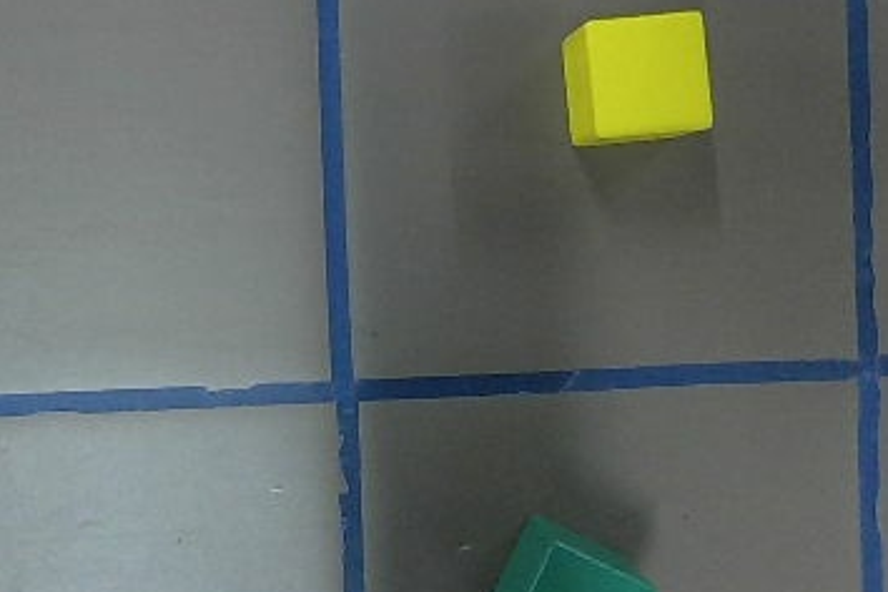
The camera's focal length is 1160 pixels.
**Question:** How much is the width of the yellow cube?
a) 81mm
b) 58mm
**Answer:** b)

